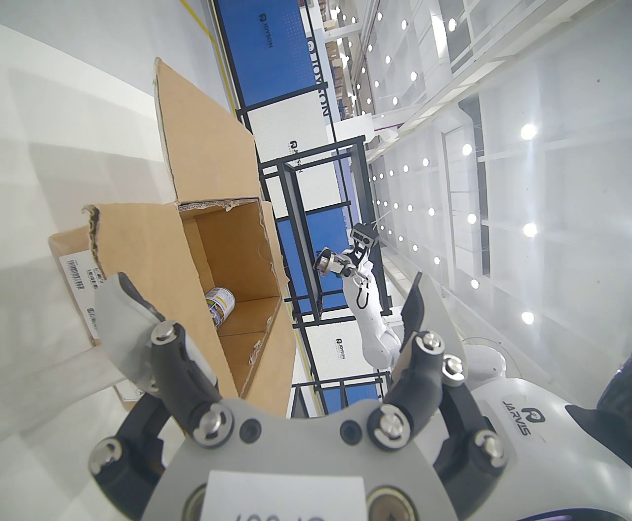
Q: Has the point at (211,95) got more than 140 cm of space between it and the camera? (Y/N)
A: Y
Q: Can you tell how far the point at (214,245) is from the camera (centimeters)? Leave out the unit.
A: 53
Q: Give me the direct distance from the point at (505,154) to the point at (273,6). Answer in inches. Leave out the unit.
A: 161
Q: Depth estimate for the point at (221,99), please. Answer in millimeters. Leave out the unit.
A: 2537
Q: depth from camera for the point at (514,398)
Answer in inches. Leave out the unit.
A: 16
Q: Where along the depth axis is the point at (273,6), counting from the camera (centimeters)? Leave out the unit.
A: 253
